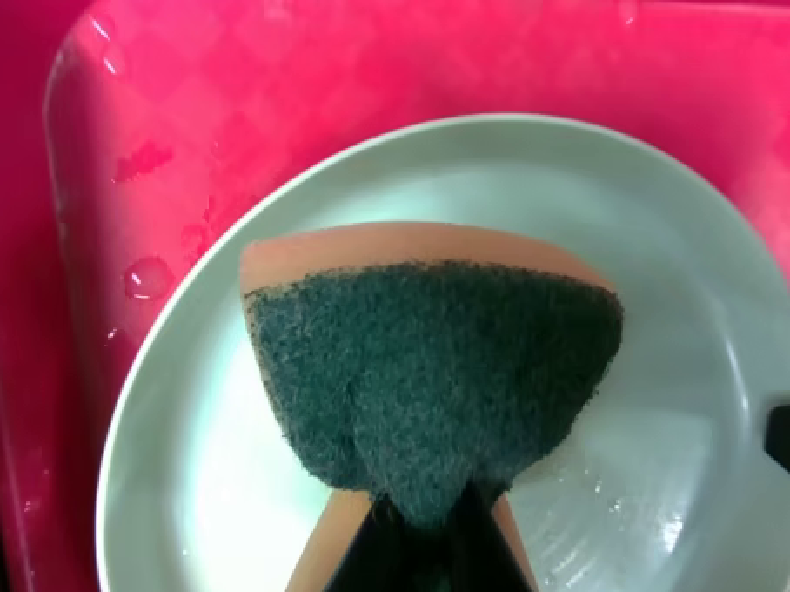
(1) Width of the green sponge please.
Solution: 3.6 centimetres.
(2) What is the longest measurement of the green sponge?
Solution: 5.2 centimetres.
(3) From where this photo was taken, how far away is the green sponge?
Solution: 8.4 centimetres.
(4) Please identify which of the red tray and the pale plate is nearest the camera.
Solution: The red tray.
